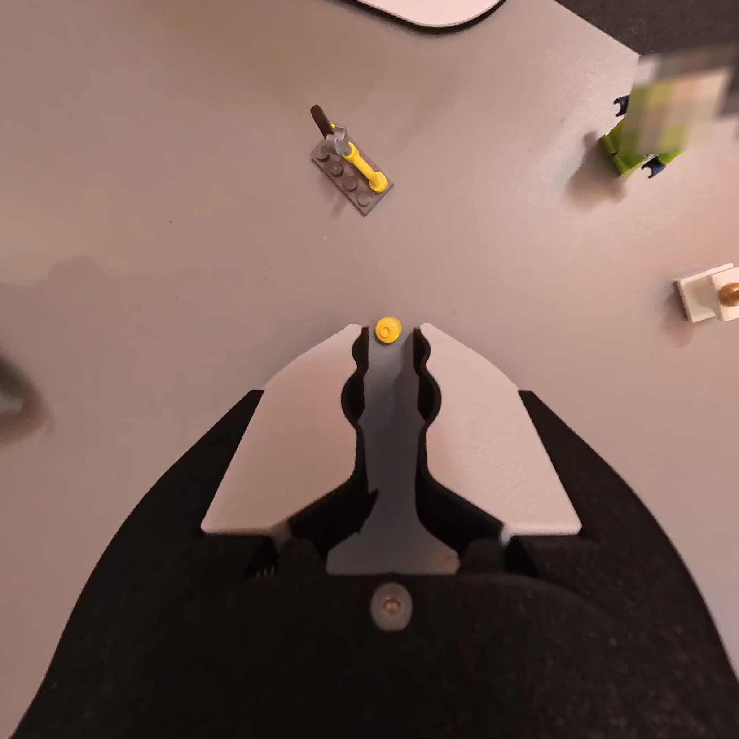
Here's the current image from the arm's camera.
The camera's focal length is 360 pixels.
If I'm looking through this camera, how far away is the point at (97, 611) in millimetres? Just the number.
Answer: 57
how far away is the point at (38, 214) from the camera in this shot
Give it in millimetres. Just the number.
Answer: 183
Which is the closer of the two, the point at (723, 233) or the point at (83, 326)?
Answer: point at (723, 233)
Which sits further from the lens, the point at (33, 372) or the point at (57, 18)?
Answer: point at (33, 372)
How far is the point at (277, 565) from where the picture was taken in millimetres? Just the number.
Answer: 65
